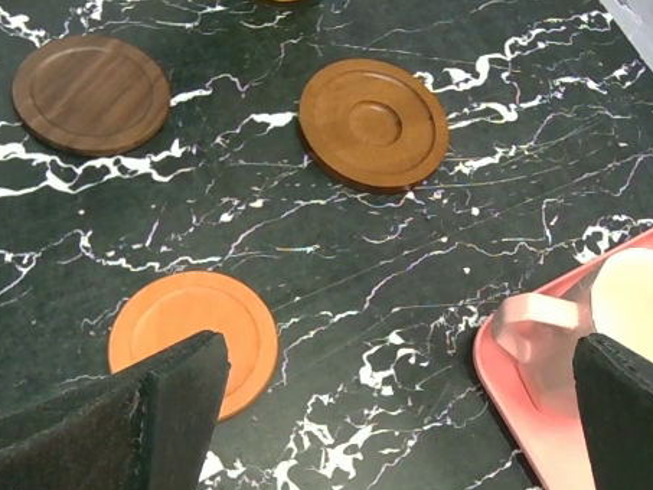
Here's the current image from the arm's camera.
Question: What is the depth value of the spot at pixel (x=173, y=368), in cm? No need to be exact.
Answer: roughly 12 cm

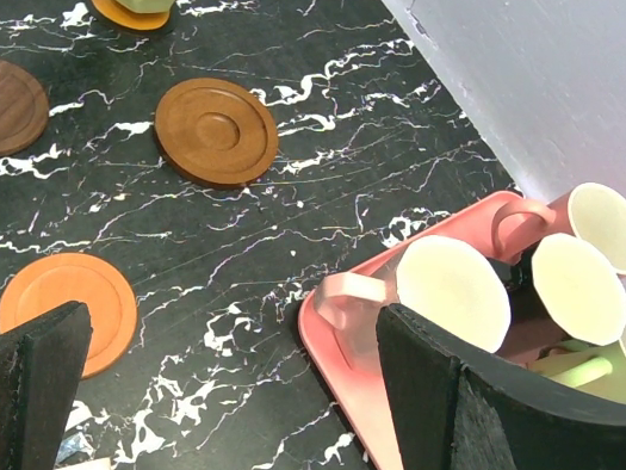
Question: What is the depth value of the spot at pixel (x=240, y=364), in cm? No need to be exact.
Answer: roughly 38 cm

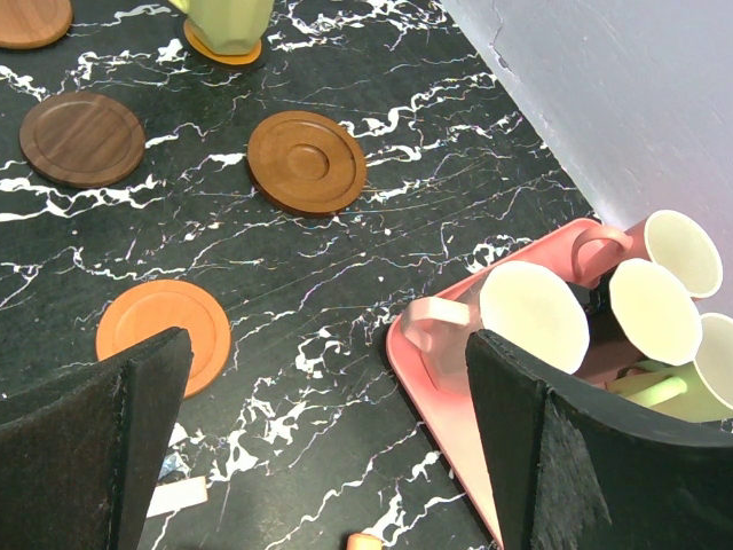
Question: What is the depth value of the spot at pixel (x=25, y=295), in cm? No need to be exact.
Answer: roughly 33 cm

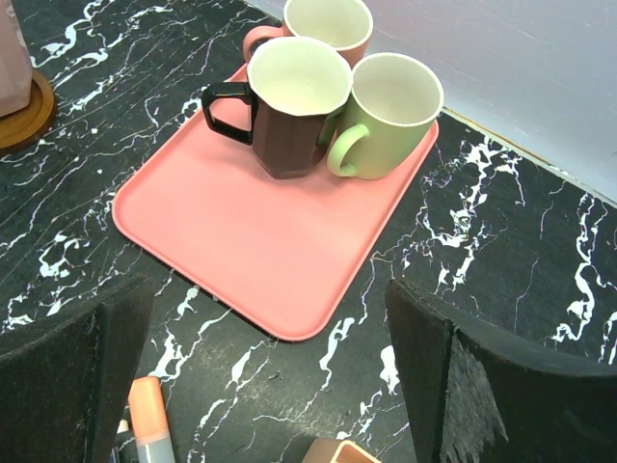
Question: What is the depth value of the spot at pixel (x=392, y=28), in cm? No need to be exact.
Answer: roughly 48 cm

